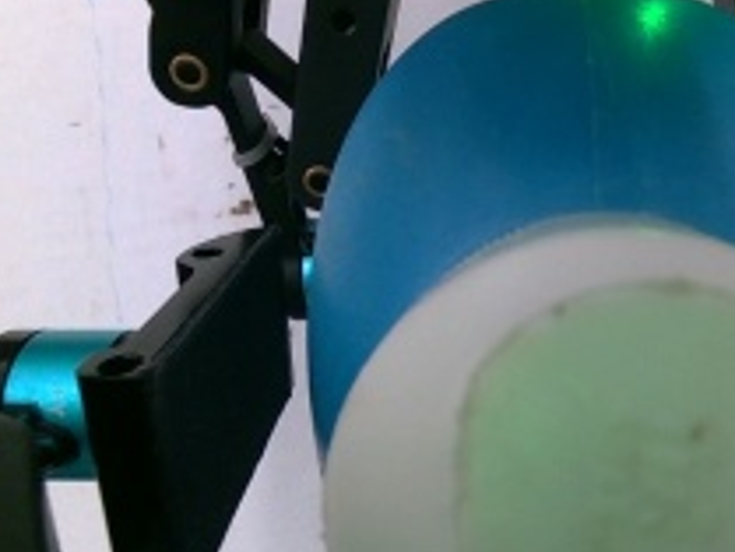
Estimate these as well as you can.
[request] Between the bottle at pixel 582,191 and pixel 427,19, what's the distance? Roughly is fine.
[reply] 0.27 m.
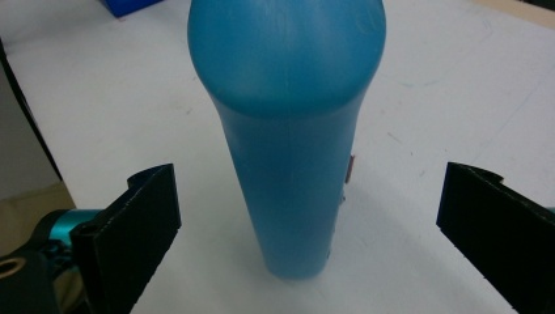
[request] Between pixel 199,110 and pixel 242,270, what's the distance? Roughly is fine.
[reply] 0.16 m.
